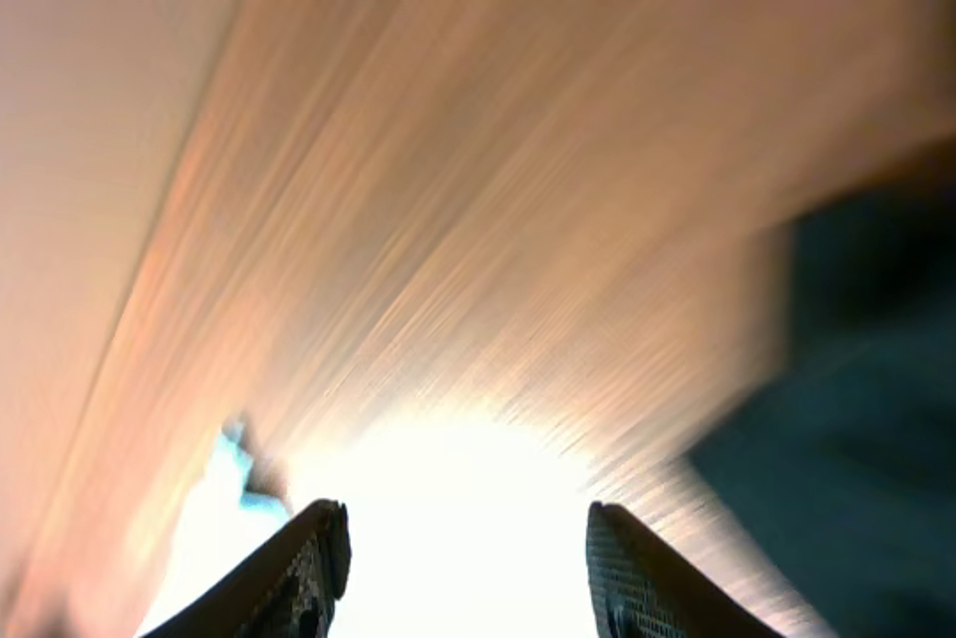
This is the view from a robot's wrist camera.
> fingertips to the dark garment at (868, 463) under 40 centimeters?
yes
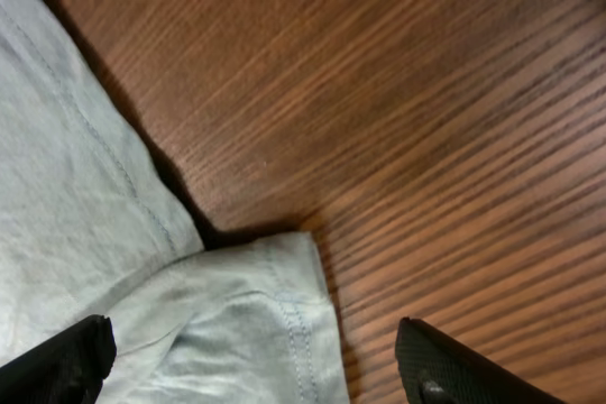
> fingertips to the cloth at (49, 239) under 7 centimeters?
no
